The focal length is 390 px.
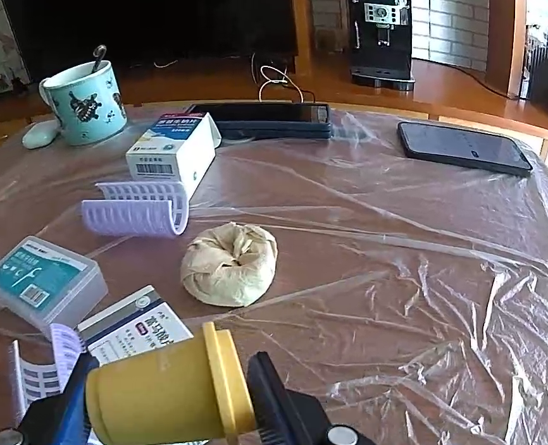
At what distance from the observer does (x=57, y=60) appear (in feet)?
4.76

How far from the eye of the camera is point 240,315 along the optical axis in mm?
218

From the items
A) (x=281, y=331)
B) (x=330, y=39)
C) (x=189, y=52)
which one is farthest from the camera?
(x=330, y=39)

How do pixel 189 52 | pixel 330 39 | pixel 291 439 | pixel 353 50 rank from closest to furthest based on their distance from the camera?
pixel 291 439 < pixel 353 50 < pixel 189 52 < pixel 330 39

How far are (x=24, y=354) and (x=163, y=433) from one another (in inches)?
6.52

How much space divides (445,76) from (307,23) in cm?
60.3

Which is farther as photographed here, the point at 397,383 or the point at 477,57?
the point at 477,57

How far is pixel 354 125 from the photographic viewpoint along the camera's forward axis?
0.40m

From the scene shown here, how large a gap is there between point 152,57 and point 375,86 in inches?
34.42

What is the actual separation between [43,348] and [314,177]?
24.2cm

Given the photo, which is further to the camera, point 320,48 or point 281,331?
point 320,48

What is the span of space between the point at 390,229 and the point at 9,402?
0.897 feet

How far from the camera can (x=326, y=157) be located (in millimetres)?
348

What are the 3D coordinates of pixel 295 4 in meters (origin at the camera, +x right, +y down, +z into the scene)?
(0.120, -0.766, 1.229)

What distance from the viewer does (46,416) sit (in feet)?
0.23

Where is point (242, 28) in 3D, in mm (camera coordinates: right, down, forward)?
(-77, -726, 1328)

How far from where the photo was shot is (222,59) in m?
1.55

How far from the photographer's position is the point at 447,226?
27.6 cm

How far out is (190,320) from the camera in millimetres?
215

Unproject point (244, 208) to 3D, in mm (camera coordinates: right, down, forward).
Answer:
(-22, -11, 293)

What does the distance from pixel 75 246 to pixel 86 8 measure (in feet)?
4.88

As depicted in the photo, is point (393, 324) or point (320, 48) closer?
point (393, 324)

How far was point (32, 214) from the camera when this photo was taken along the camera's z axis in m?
0.31
